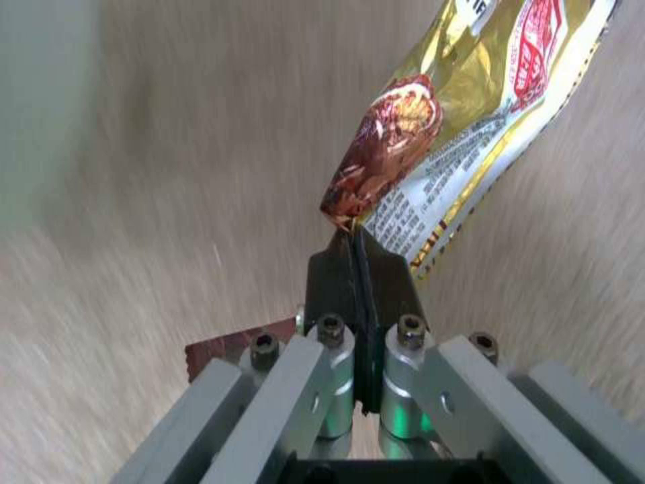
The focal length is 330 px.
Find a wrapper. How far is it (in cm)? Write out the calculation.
Location: (496, 68)
Edge pixels: (404, 61), (525, 147)
Span in pixels = sqrt((525 - 404)^2 + (147 - 61)^2) = 148 px
Real span: about 5.4 cm
Distance = focal length * real span / span in pixels = 330 * 5.4 / 148 = 12.0 cm
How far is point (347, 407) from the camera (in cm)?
9.7
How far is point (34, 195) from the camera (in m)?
0.18
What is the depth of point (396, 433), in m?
0.10
